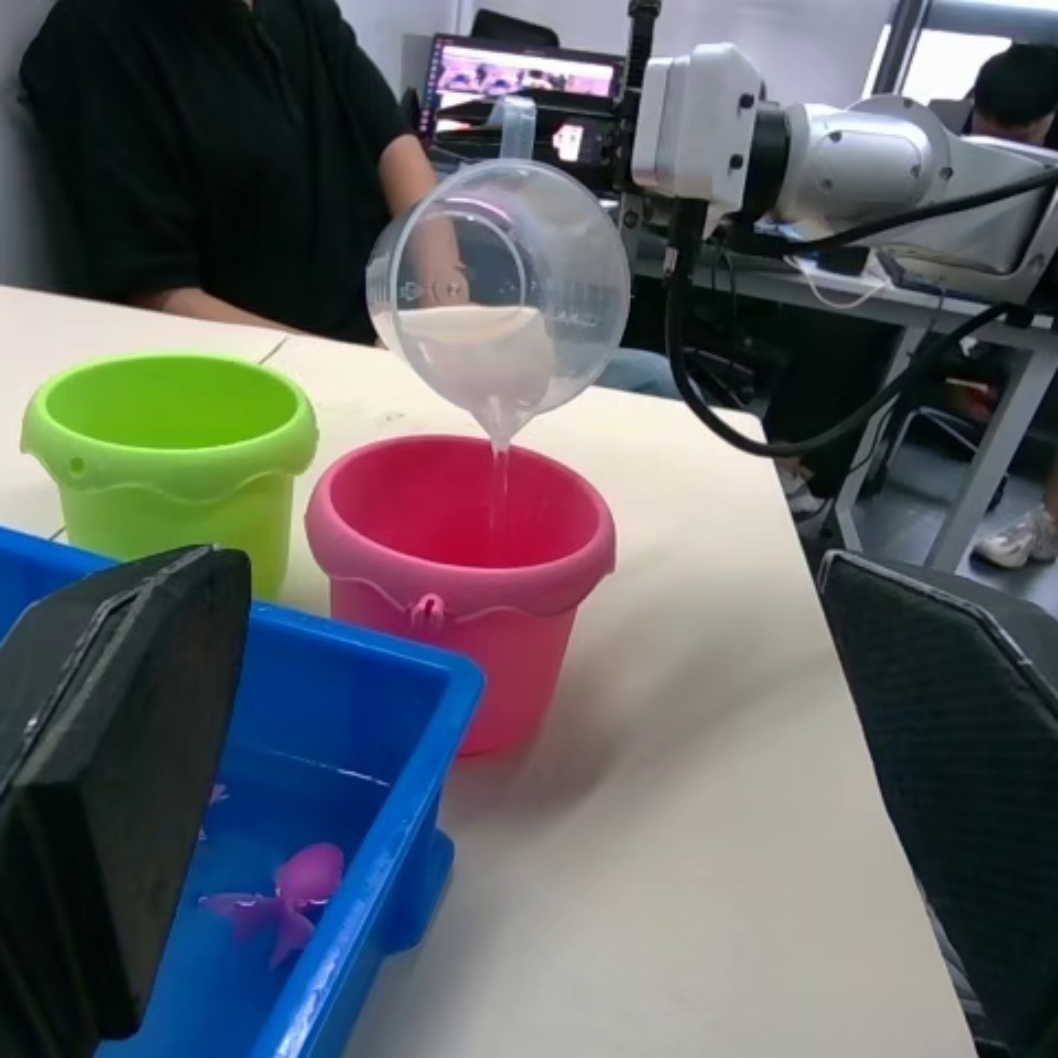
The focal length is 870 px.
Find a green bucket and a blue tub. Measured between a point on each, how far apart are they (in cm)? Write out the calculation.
Green bucket: pixel (150, 463), depth ≈ 31.8 cm
Blue tub: pixel (351, 717), depth ≈ 26.5 cm
Gap across the image ≈ 11.6 cm
Depth gap = 31.8 - 26.5 = 5.3 cm
Straight-line distance = √(gap across the image² + depth gap²) = √(11.6² + 5.3²) = 12.8 cm
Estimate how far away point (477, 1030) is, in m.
0.240
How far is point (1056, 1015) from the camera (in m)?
0.063
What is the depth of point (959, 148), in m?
0.340
